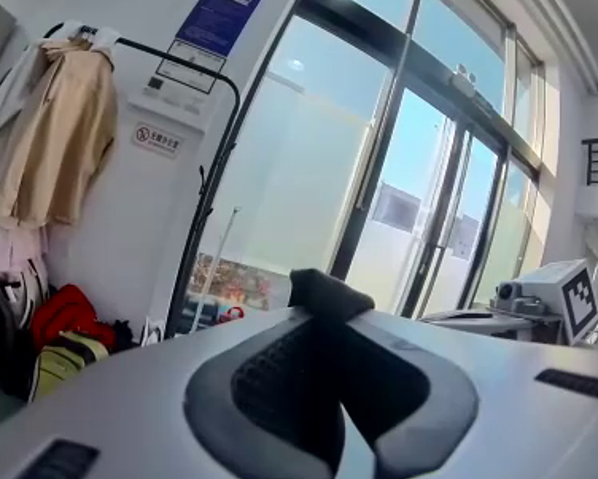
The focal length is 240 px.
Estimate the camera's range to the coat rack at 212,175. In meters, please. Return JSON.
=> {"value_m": 0.95}
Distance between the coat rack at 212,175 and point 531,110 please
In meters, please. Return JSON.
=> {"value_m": 4.40}
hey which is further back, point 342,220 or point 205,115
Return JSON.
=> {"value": "point 342,220"}
